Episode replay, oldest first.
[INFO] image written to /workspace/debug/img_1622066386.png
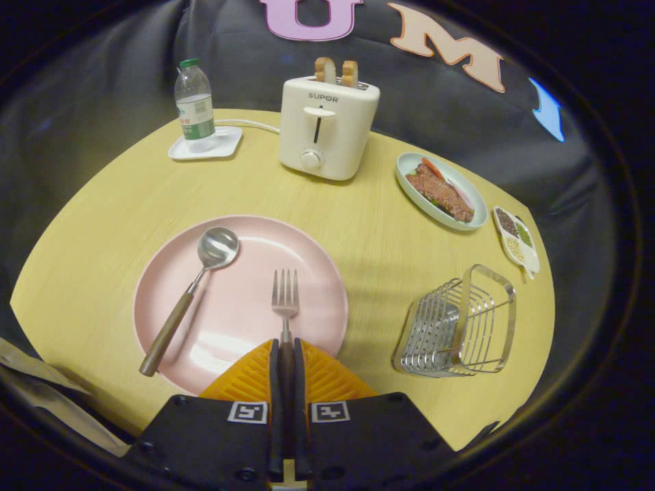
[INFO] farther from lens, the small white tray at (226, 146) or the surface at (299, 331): The small white tray at (226, 146)
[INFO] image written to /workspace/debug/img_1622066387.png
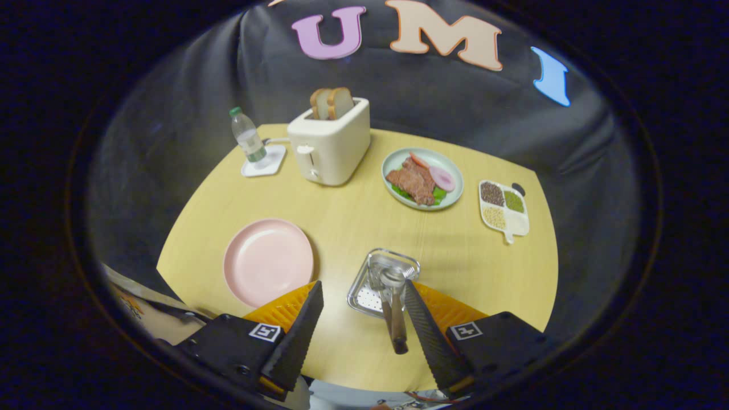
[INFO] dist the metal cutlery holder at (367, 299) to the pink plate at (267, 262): 9 in
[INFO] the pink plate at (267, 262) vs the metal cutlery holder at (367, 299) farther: The pink plate
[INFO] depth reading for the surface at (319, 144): 13 in
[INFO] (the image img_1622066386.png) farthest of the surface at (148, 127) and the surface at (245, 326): The surface at (148, 127)
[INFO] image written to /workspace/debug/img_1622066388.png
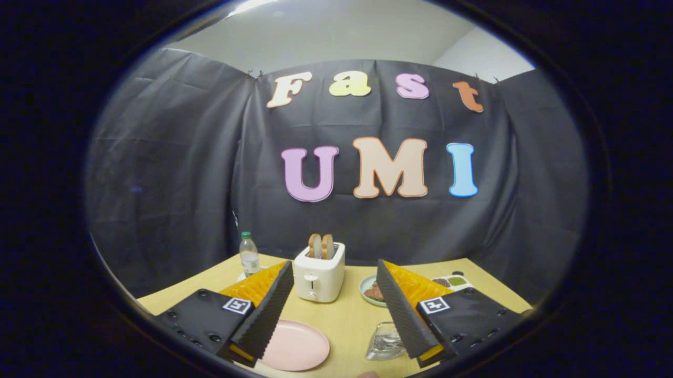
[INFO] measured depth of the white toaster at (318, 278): 17 in
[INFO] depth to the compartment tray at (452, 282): 18 in
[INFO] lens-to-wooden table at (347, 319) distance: 14 in
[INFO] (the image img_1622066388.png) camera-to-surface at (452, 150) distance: 29 in
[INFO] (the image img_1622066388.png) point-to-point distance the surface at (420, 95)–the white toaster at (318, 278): 44 in
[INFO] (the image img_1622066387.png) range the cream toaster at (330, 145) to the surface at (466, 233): 14 in
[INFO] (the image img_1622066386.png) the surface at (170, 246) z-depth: 8 in
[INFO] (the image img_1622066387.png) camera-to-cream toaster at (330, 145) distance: 13 in
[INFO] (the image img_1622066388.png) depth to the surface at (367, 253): 32 in
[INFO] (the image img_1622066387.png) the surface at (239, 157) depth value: 22 in
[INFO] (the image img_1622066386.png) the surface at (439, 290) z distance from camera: 8 in
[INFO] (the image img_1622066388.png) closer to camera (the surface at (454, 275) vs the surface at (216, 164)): The surface at (454, 275)
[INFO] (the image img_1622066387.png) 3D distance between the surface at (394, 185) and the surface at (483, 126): 18 in
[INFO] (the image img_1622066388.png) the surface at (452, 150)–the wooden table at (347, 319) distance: 37 in
